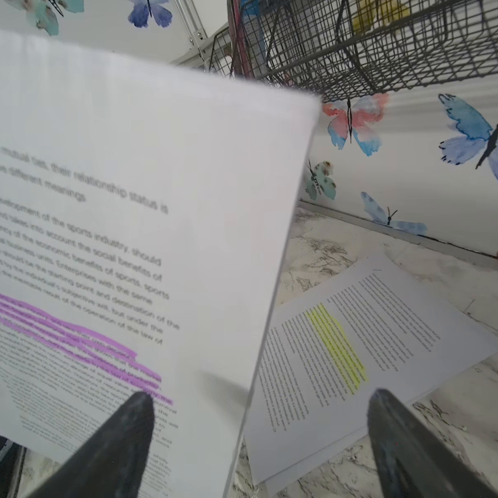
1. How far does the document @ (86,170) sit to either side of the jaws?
left by 2.0 inches
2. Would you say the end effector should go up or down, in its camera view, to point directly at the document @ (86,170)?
up
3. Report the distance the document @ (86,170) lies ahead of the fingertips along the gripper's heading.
0.8 inches
